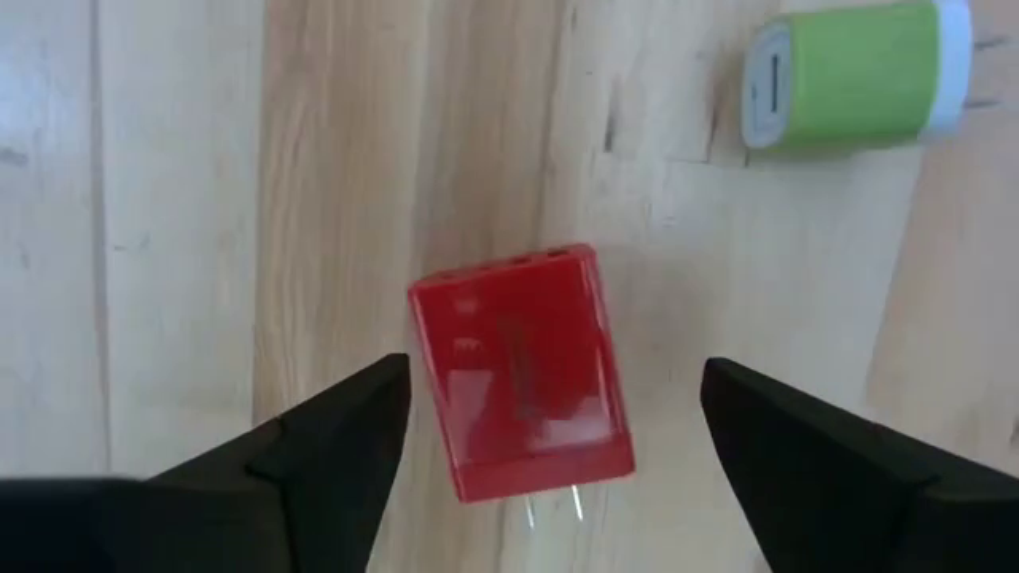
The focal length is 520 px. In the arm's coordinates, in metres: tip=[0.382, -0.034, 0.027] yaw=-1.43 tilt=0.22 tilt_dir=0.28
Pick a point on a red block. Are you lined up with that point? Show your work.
Red block: at (515, 336)
Going straight down, the gripper lands at: (558, 376)
Gap right in the picture ≈ -0.010 m
Gap up in the picture ≈ 0.008 m
Picture right, in the arm's axes = (cos(yaw), sin(yaw)) = (cos(-1.43), sin(-1.43)) = (0.140, -0.990)
Picture up, in the arm's axes = (-sin(yaw), cos(yaw)) = (0.990, 0.140)
Move = gap right · picture right + gap up · picture up = -0.010 · (0.140, -0.990) + 0.008 · (0.990, 0.140) = (0.007, 0.011) m
Target = tip + move = (0.382, -0.034) + (0.007, 0.011) = (0.389, -0.023) m
Distance to move = √(0.007² + 0.011²) = 0.013 m
Lined up (within 0.02 m)? 0.013 < 0.02, so yes
